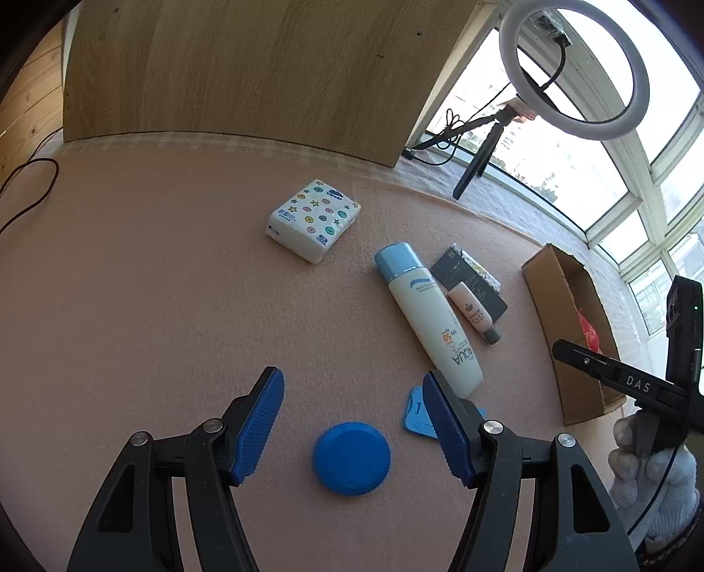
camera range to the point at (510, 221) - 44.7 centimetres
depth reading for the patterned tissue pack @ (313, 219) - 21.0 centimetres
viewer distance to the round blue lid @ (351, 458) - 14.6 centimetres
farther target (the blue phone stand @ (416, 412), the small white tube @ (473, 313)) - The small white tube
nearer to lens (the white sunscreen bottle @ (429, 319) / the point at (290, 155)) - The white sunscreen bottle @ (429, 319)
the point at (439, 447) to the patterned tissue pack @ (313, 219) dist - 20.7 centimetres
